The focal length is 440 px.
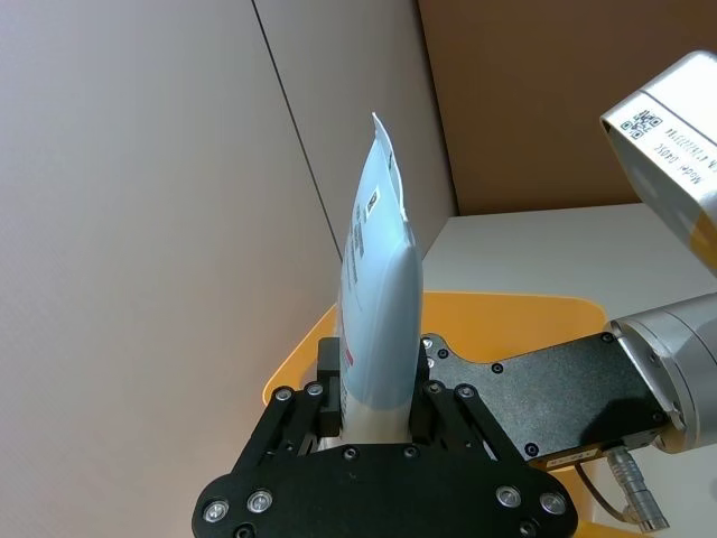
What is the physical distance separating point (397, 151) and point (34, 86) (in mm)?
542

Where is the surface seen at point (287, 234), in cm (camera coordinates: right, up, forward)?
(-8.0, 4.2, 50.5)

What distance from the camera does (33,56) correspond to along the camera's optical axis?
284 mm

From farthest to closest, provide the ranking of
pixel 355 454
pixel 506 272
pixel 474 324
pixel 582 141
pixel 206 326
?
pixel 582 141 → pixel 506 272 → pixel 474 324 → pixel 206 326 → pixel 355 454

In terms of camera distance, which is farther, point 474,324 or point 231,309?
point 474,324

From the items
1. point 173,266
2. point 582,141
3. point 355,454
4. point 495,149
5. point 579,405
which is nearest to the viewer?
point 355,454

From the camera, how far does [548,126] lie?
2.644 ft

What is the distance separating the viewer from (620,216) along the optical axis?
0.783 meters

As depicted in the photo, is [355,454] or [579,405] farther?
[579,405]

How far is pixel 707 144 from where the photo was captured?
8.6 cm

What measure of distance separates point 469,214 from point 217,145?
679 millimetres

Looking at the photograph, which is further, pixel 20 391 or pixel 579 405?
pixel 20 391

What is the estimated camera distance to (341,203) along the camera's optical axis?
0.600 m

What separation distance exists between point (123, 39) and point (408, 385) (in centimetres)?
34.8

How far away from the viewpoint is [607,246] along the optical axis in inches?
28.24

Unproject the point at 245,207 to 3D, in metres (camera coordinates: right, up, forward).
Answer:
(-0.113, 0.065, 0.449)

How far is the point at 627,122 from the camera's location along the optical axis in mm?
101

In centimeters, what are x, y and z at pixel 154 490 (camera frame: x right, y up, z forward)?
(-16.6, -17.9, 35.7)

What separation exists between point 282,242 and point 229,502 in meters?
0.392

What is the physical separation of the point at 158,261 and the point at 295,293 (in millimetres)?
182

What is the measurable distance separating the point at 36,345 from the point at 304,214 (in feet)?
1.016

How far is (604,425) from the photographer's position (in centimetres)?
17.3

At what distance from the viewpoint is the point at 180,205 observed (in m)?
0.382
